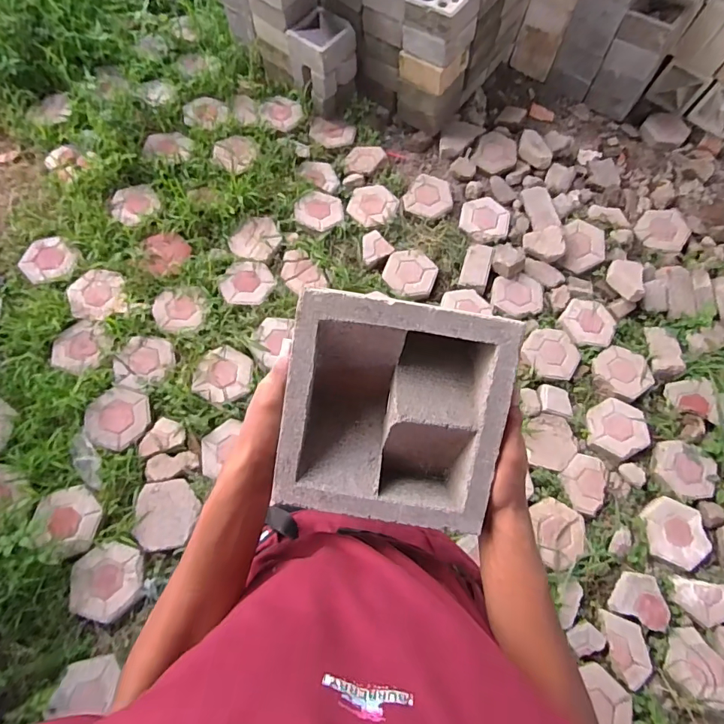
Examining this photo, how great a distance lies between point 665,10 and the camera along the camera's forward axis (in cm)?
186.1

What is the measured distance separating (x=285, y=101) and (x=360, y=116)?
344 mm

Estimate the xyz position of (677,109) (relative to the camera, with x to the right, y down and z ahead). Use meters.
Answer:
(1.445, -1.159, 2.071)

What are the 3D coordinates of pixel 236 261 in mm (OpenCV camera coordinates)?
(-481, -384, 1728)

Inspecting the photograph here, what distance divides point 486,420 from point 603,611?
1.367 metres

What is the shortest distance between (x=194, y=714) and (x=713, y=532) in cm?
182.5

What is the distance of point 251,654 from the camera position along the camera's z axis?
25.8cm

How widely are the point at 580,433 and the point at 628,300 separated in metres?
0.570

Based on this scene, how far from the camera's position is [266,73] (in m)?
2.074

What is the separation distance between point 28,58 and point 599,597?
9.758 feet

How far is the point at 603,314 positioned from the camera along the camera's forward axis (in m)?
1.768

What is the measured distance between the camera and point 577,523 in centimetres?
144.6

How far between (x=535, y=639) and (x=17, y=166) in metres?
2.382

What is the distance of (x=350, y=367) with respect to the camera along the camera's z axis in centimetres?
44.6

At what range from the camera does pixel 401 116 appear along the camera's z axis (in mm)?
2027

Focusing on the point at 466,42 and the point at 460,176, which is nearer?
the point at 466,42

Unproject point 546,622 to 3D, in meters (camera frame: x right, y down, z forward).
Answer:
(0.164, 0.232, 0.402)

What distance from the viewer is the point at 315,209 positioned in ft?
6.080

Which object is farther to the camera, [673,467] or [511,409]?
[673,467]

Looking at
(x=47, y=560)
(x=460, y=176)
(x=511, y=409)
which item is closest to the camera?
(x=511, y=409)

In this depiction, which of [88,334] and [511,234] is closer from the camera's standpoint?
[88,334]

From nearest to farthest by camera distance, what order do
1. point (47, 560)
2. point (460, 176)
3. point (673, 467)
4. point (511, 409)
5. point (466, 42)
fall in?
point (511, 409) → point (47, 560) → point (673, 467) → point (466, 42) → point (460, 176)

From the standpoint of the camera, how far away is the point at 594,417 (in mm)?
1626
